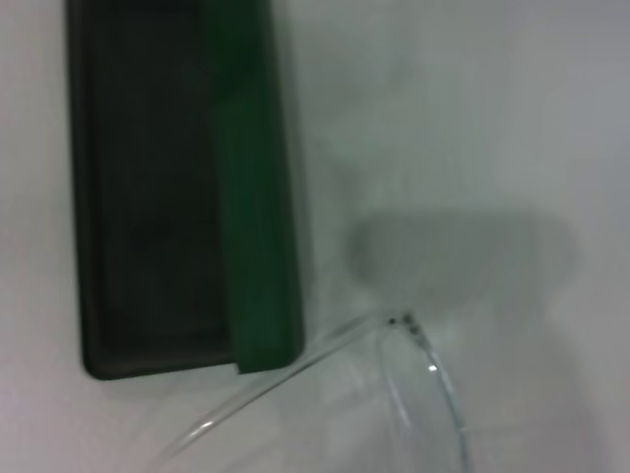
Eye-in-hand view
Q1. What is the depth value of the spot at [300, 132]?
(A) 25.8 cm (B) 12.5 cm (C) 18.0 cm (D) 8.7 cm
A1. A

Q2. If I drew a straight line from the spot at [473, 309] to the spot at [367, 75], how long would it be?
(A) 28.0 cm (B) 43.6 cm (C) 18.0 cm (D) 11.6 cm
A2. D

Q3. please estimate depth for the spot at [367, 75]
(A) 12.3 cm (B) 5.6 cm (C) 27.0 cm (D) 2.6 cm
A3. C

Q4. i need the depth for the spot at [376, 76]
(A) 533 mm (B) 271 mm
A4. B

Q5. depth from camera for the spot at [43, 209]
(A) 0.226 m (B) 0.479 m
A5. A

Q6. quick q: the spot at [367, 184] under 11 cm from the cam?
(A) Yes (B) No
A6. B

